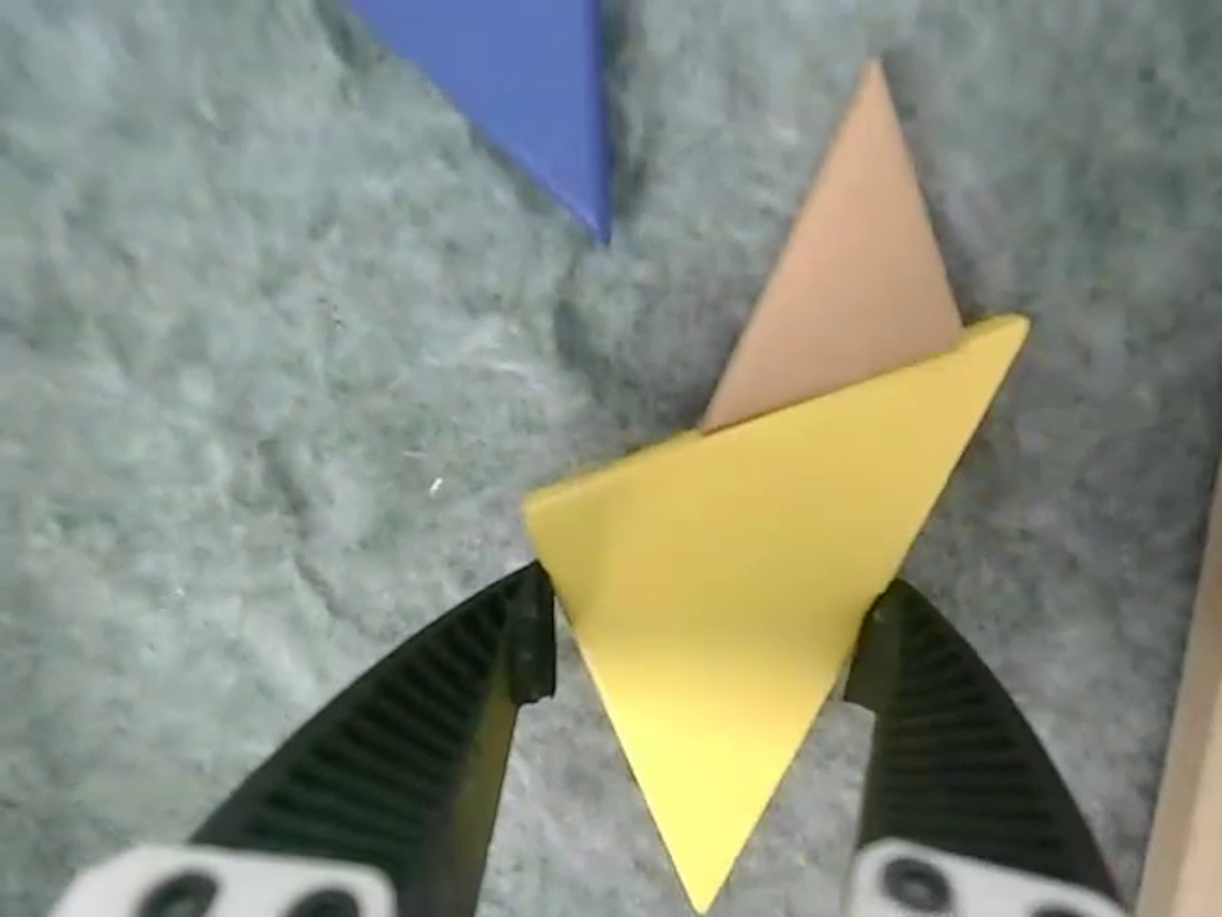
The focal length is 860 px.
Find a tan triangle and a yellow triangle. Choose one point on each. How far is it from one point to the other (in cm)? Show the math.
Tan triangle: pixel (850, 268), depth ≈ 10.9 cm
Yellow triangle: pixel (764, 518), depth ≈ 11.3 cm
Offset across the image ≈ 3.4 cm
Depth offset = 11.3 − 10.9 = 0.4 cm
Distance = √(offset across the image² + depth offset²) = √(3.4² + 0.4²) = 3.4 cm
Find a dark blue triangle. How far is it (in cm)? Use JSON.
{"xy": [506, 79], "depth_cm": 10.3}
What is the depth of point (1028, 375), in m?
0.115
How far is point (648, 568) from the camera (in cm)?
11.5
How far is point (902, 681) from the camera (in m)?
0.102
